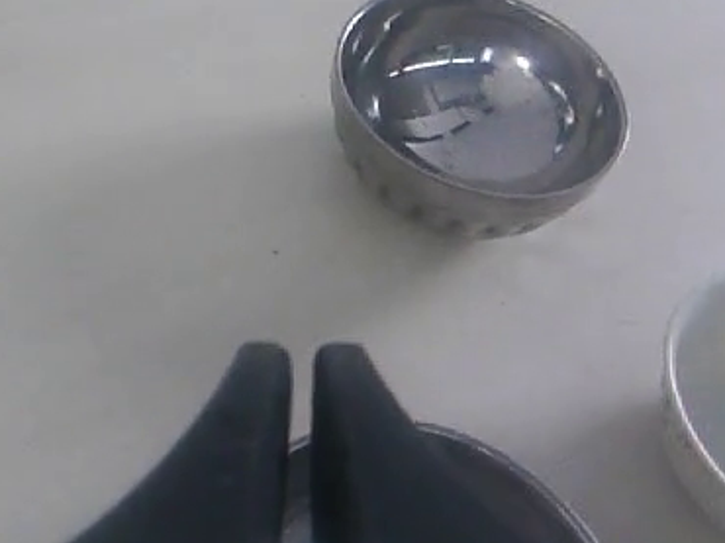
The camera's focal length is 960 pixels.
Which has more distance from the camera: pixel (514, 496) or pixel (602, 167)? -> pixel (602, 167)
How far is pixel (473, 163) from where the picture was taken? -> about 17.9 inches
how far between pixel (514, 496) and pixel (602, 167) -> about 5.8 inches
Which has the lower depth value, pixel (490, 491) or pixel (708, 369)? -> pixel (490, 491)
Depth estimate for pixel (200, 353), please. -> about 15.9 inches
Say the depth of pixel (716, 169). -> about 20.6 inches
